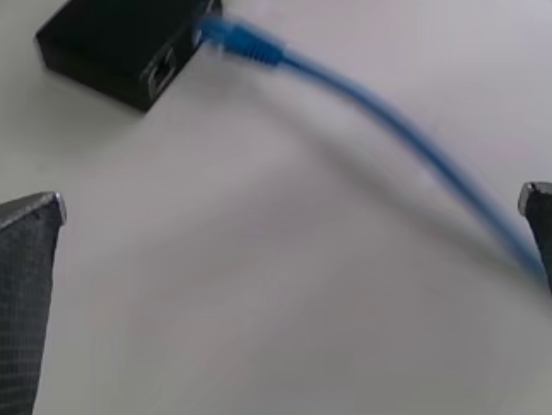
Please report the distance between the lens and point (421, 221). Give it in centimetres. Roughly is fine. Format: JSON
Answer: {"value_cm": 21}
Range to point (188, 99)? Give it in centimetres. Roughly is fine. Format: JSON
Answer: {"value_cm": 24}
What depth would a depth sensor at the camera report for point (93, 43)? Give it in centimetres. Roughly is fine. Format: JSON
Answer: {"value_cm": 23}
Guess how far point (397, 128) is from the lens. Give it in centimetres. Roughly is fine. Format: JSON
Answer: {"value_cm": 23}
